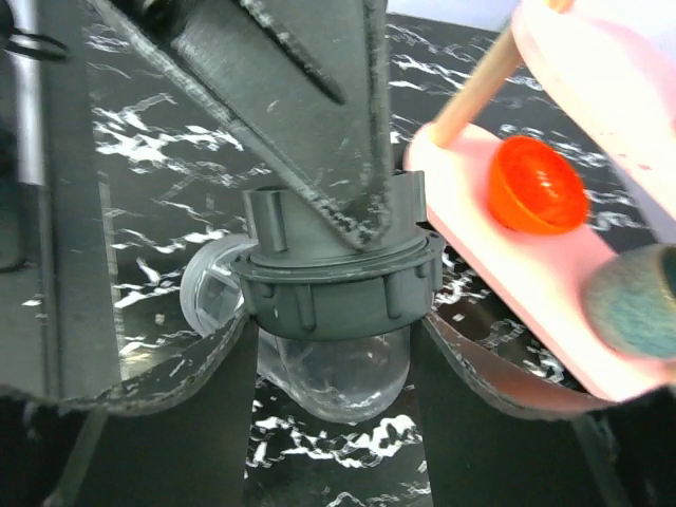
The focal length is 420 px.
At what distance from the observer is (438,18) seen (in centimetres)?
65.9

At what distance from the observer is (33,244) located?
289 mm

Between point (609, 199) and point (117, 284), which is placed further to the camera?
point (609, 199)

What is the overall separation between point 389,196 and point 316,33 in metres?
0.041

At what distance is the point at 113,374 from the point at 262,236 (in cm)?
22.6

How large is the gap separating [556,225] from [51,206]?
0.439 meters

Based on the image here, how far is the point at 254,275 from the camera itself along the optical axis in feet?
0.373

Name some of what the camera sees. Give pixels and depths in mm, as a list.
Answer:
- fitting (336, 375): 129 mm
- collar (338, 285): 109 mm

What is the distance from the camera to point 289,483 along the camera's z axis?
28.5 centimetres

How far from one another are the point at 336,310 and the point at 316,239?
20 millimetres

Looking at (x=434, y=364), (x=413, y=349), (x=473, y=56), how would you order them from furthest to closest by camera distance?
(x=473, y=56)
(x=413, y=349)
(x=434, y=364)

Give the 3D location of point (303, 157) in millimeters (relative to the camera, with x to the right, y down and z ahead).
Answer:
(-9, -24, 99)

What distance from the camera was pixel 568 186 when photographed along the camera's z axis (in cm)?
42.5

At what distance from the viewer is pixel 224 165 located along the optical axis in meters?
0.382

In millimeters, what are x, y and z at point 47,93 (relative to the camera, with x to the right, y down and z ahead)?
(-255, -142, 353)

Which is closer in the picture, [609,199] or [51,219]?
[51,219]

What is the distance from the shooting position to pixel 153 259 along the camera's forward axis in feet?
1.048

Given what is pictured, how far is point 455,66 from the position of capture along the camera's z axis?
60.6 cm
